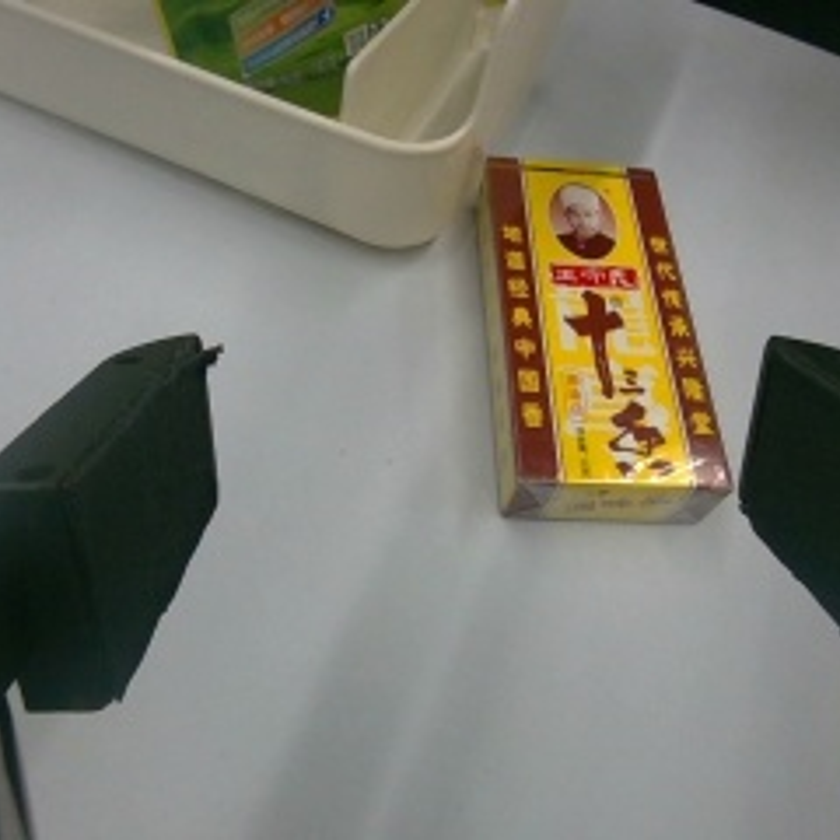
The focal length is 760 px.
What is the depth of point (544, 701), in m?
0.19
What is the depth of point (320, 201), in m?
0.24
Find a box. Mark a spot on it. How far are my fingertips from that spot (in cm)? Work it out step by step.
Where the fingertips would meet: pixel (467, 387), depth ≈ 10.8 cm
Box: pixel (610, 453), depth ≈ 20.0 cm
Forward = object depth − fingertip depth = 20.0 − 10.8 = 9.2 cm
Right of the fingertips ≈ 4.2 cm
Down from the fingertips ≈ 1.3 cm
Distance = √(forward² + right² + down²) = √(9.2² + 4.2² + 1.3²) = 10.2 cm
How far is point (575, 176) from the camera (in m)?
0.25
